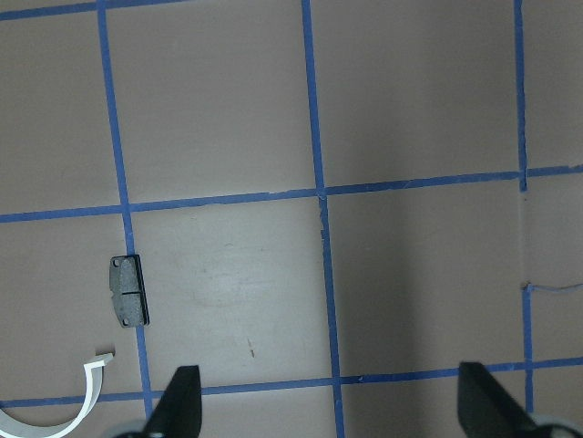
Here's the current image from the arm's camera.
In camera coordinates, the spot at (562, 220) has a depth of 51cm.
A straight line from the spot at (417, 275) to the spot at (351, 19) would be 31cm long.
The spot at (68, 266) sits 52cm from the camera.
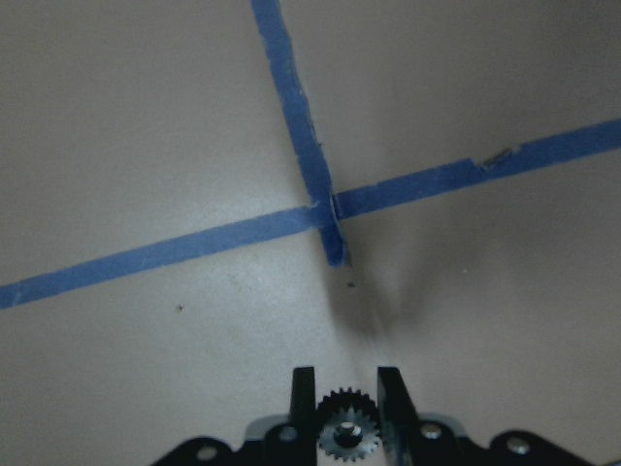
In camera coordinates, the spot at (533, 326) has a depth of 17cm.
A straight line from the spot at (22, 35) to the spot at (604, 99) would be 20cm long.
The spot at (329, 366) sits 19cm from the camera.
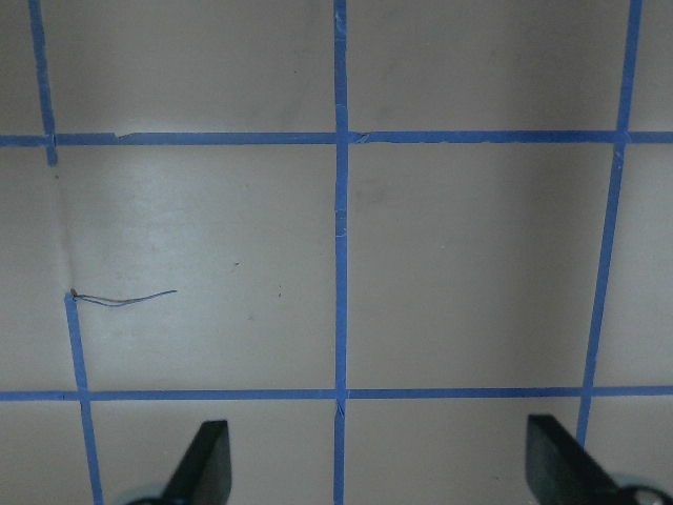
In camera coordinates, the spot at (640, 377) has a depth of 47cm.
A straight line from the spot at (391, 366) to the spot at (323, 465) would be 13cm long.
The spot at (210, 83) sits 40cm from the camera.
